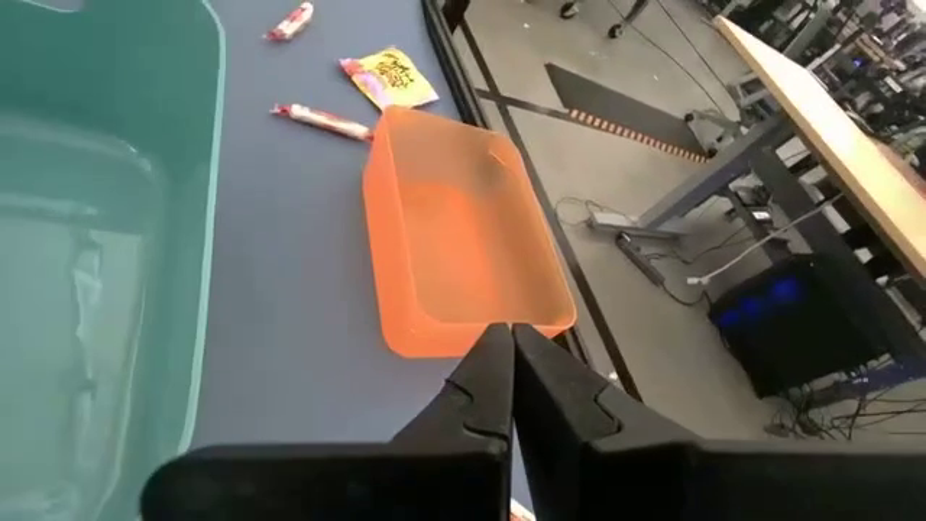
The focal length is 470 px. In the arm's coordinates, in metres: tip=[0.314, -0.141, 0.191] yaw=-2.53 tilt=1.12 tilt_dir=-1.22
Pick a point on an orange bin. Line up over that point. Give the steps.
Orange bin: at (456, 248)
Spot straight below the gripper: (307, 514)
Error right in the image ≈ 0.077 m
Error up in the image ≈ 0.209 m
Image right, in the arm's axes = (cos(yaw), sin(yaw)) = (cos(-2.53), sin(-2.53)) = (-0.819, -0.574)
Image up, in the arm's axes = (-sin(yaw), cos(yaw)) = (0.574, -0.819)
Move = error right × image right + error up × image up = 0.077 × (-0.819, -0.574) + 0.209 × (0.574, -0.819) = (0.057, -0.215) m
Goal = tip + move = (0.314, -0.141) + (0.057, -0.215) = (0.371, -0.356) m
Distance to move = √(0.057² + (-0.215)²) = 0.222 m
Already lined up (within 0.02 m)? 0.222 ≥ 0.02, so no
